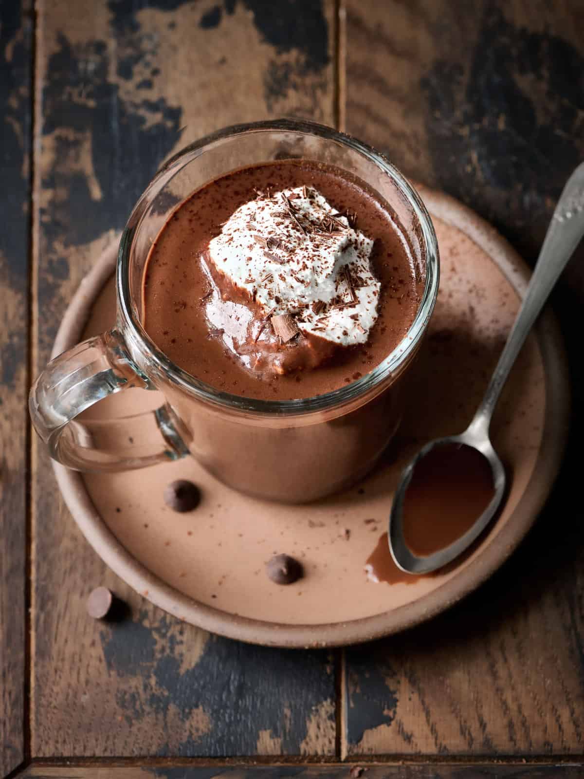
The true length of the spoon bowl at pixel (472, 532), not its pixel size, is 2.0 inches.
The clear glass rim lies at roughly 12.8 inches from the camera.
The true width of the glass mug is 3.8 inches.
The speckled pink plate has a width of 6.1 inches.
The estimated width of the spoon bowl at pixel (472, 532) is 1.2 inches.
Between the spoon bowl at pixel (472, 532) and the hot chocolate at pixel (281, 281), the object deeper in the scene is the spoon bowl.
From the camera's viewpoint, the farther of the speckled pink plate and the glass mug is the speckled pink plate.
